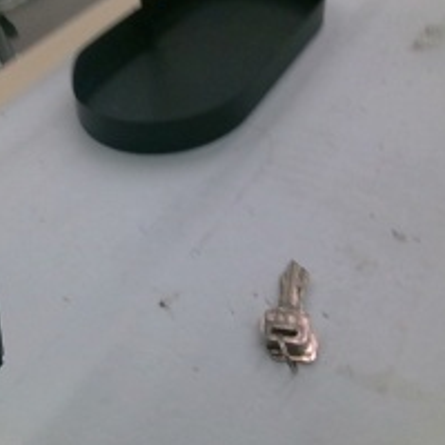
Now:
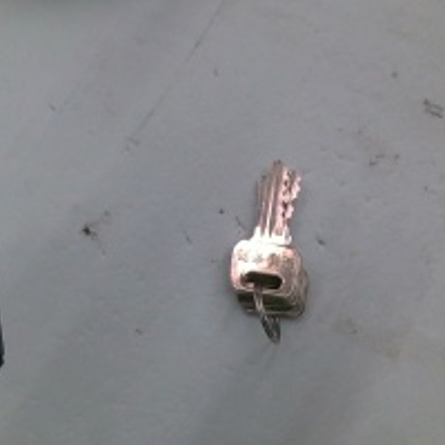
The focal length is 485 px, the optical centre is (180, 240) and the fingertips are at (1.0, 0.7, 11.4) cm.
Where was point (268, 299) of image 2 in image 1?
[289, 346]
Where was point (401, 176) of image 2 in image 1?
[380, 276]
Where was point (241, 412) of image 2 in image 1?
[269, 427]
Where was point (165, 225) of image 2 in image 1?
[216, 302]
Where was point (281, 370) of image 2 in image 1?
[299, 398]
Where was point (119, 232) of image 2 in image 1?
[184, 305]
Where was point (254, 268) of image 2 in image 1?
[278, 325]
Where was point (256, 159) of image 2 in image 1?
[279, 262]
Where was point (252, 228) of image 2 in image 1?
[276, 303]
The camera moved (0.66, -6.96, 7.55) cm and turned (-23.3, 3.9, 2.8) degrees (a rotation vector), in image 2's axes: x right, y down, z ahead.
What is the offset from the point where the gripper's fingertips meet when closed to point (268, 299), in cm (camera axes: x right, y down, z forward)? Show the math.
Same point in image 1: (289, 346)
Lens distortion: small
With the camera's turn undone = (289, 346) rotated by (23.3, -3.9, -2.8) degrees = (254, 141)
Shift in y = 141 - 299 = -158 px
Pixels from centre = 141 - 240 = -99 px
Depth = (focal length · move down - pixels from centre · move ahead) / shift = (485 · (-6.96) - (-99) · 7.55) / (-158) = (-3375.6 - (-747.45)) / (-158) = -2628.15 / (-158) = 16.6 cm
Right of the camera = (x - centre x) · depth / focal length = (268 - 180) · 16.6 / 485 = 3.0 cm
Down from the camera = (y - centre y) · depth / focal length = (299 - 240) · 16.6 / 485 = 2.0 cm
From the fingertips = (right, down, depth) - fingertips = (3.0, 2.0, 16.6) - (1.0, 0.7, 11.4) = (2.0, 1.3, 5.2) cm
Would the fingertips close on that exact spot? no
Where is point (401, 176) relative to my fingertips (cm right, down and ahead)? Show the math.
Same point in image 1: (380, 276)
Lens distortion: small
With the camera's turn undone = (380, 276) rotated by (23.3, -3.9, -2.8) degrees = (349, 65)
Shift in y = 65 - 176 = -111 px
Pixels from centre = 65 - 240 = -175 px
Depth = (focal length · move down - pixels from centre · move ahead) / shift = (485 · (-6.96) - (-175) · 7.55) / (-111) = (-3375.6 - (-1321.25)) / (-111) = -2054.35 / (-111) = 18.5 cm
Right of the camera = (x - centre x) · depth / focal length = (401 - 180) · 18.5 / 485 = 8.4 cm
Down from the camera = (y - centre y) · depth / focal length = (176 - 240) · 18.5 / 485 = -2.4 cm
From the fingertips = (right, down, depth) - fingertips = (8.4, -2.4, 18.5) - (1.0, 0.7, 11.4) = (7.4, -3.1, 7.1) cm
Would the fingertips close on that exact spot? no
